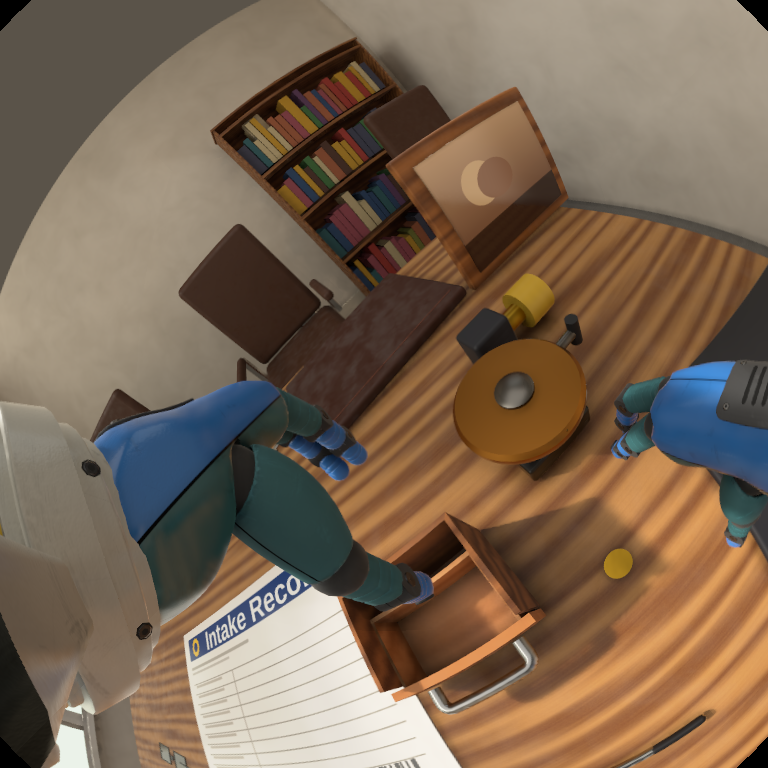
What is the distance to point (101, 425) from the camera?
4.736 ft

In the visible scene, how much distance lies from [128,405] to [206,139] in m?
2.060

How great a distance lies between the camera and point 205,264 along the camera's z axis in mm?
1428

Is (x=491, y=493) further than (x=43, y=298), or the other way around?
(x=43, y=298)

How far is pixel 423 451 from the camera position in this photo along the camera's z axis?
53.1cm

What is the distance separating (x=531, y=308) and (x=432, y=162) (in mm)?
346

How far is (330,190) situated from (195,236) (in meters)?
1.138

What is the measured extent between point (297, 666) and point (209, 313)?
66.71 inches

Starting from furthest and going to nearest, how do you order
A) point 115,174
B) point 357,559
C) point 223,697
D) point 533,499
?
point 115,174, point 223,697, point 533,499, point 357,559

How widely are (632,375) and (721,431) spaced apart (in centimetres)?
37.4

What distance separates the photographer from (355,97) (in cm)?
162.5

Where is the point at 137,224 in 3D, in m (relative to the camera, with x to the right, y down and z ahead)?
(-1.961, -1.269, 1.727)

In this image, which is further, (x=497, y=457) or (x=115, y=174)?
(x=115, y=174)

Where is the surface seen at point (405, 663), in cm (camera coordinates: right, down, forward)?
(2.6, 34.4, 27.9)

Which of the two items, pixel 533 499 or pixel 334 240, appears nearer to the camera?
pixel 533 499

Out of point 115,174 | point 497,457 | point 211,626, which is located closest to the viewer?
point 497,457

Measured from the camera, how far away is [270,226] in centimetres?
223.0

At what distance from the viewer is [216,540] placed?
0.058m

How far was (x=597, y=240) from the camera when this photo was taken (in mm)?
532

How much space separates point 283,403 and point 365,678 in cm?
47.5

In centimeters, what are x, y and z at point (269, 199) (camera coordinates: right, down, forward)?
(-92.3, -148.8, 211.8)

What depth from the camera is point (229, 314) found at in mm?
1610

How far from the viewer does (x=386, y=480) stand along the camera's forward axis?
543 millimetres
